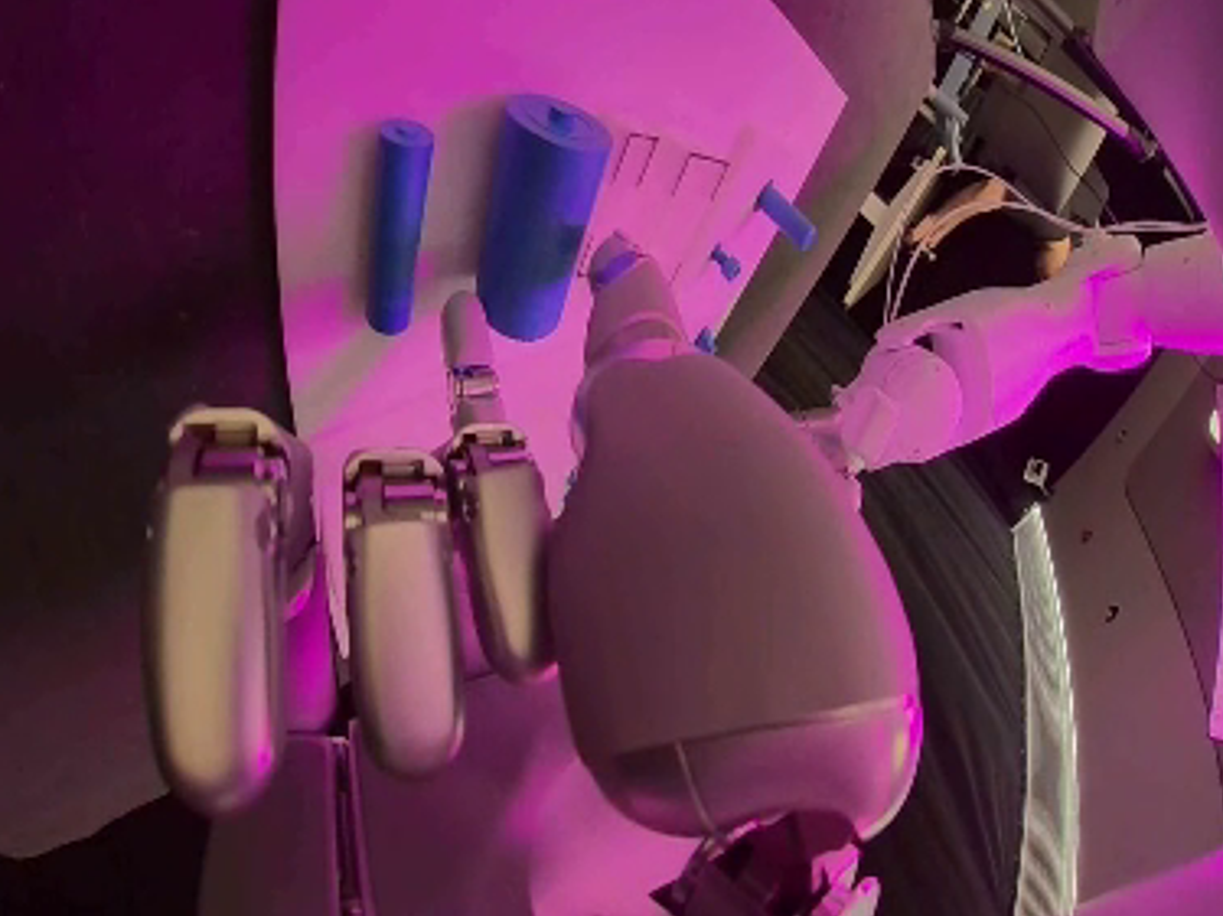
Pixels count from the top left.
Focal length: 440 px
To grasp the blue cylinder at pixel (552,154), the gripper must open about 2.9 cm.
The picture puts the blue cylinder at pixel (552,154) at a depth of 10.8 cm.
